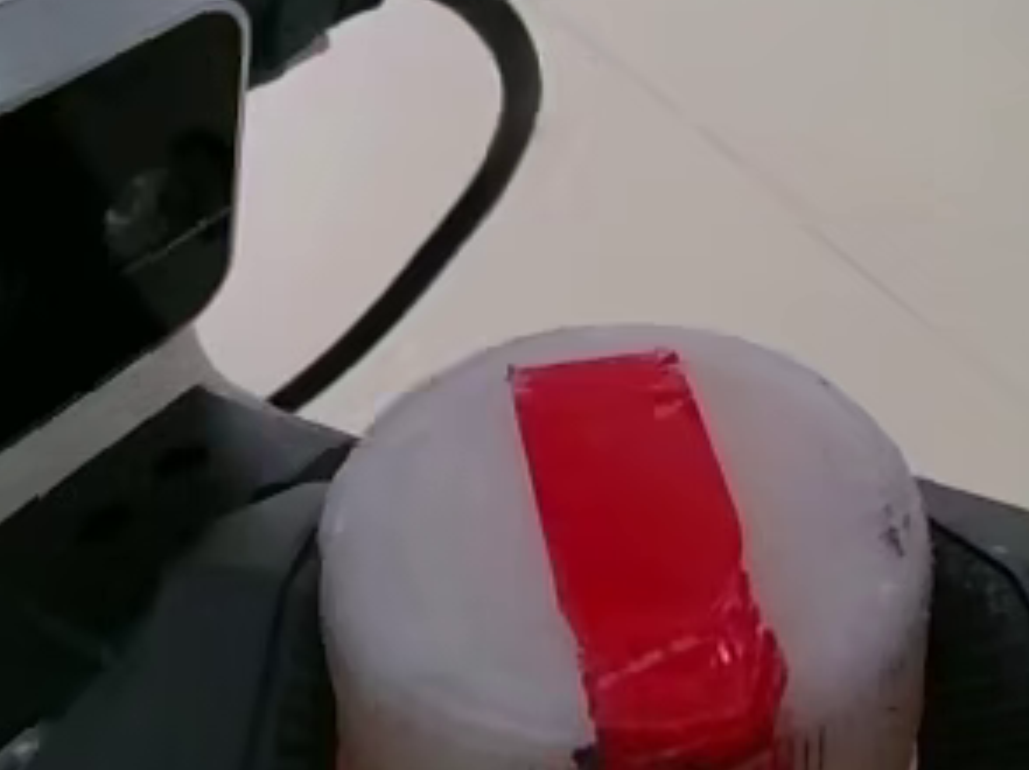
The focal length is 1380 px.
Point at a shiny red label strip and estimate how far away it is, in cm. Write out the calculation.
Pixel: (684, 673)
Endpoints: (575, 639), (758, 608)
Span in the image = √((758 - 575)² + (639 - 608)²) = 186 px
True span ≈ 1.1 cm
Distance from the camera = focal length · true span / span in the image = 1380 · 1.1 / 186 = 8.2 cm
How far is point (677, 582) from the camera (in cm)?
7.9
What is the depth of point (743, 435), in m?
0.089
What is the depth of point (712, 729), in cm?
7.3
